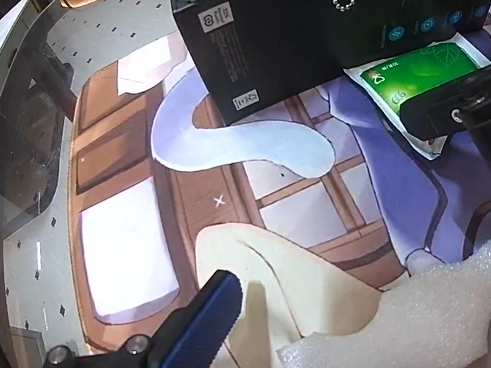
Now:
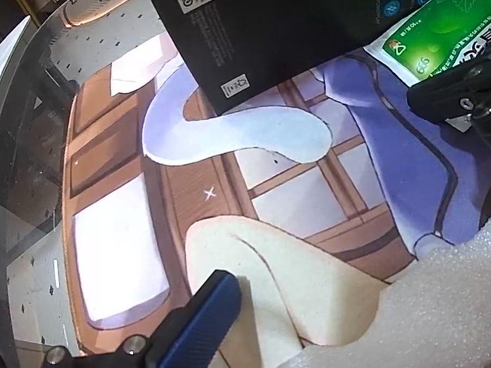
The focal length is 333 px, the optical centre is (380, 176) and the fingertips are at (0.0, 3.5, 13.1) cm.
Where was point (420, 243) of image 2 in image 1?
[411, 257]
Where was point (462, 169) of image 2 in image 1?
[450, 193]
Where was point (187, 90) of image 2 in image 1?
[196, 96]
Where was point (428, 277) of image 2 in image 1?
[424, 286]
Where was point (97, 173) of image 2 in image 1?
[105, 173]
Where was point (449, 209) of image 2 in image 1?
[437, 228]
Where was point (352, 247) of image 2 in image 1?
[350, 258]
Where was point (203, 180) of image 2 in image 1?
[213, 188]
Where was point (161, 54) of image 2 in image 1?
[170, 57]
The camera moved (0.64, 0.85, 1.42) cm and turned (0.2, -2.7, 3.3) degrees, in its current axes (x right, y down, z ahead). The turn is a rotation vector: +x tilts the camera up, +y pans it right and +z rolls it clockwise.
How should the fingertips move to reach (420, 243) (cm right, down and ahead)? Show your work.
Match in image 1: (411, 257)
Lens distortion: small
Without the rotation = (411, 257) rotated by (-0.2, 2.7, -3.3) degrees = (432, 256)
Disparity in y = 256 - 243 = 13 px
Pixels from centre = 256 - 176 = 80 px
Depth = (focal length * move down - pixels from centre * move ahead) / disparity = (333 * 0.85 - 80 * 1.42) / 13 = (283.05 - 113.6) / 13 = 169.45 / 13 = 13.0 cm
Right of the camera = (x - centre x) * depth / focal length = (420 - 380) * 13.0 / 333 = 1.6 cm
Down from the camera = (y - centre y) * depth / focal length = (243 - 176) * 13.0 / 333 = 2.6 cm
From the fingertips = (right, down, depth) - fingertips = (1.6, 2.6, 13.0) - (0.0, 3.5, 13.1) = (1.6, -0.9, -0.1) cm
Would the fingertips close on that exact spot? yes
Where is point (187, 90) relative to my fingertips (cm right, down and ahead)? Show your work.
Match in image 1: (196, 96)
Lens distortion: too large to triangulate
Depth ~ 15.7 cm
Right of the camera ~ -10.7 cm
Down from the camera ~ -4.8 cm
From the fingertips = (right, down, depth) - fingertips = (-10.7, -4.8, 15.7) - (0.0, 3.5, 13.1) = (-10.7, -8.3, 2.6) cm
Would the fingertips close on that exact spot? no
